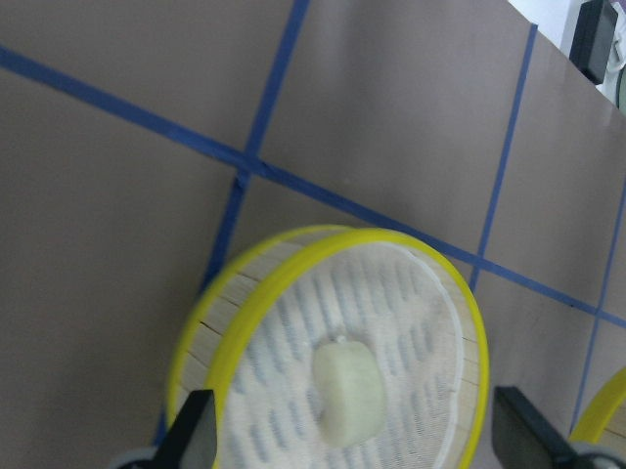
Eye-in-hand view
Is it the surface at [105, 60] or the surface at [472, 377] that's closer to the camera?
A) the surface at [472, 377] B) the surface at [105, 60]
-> B
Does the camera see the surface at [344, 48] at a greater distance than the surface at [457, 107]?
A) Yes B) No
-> B
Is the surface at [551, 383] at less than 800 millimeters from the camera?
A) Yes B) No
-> A
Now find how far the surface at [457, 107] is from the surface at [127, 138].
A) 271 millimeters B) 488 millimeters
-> A
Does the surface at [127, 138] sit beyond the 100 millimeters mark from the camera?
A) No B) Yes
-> B
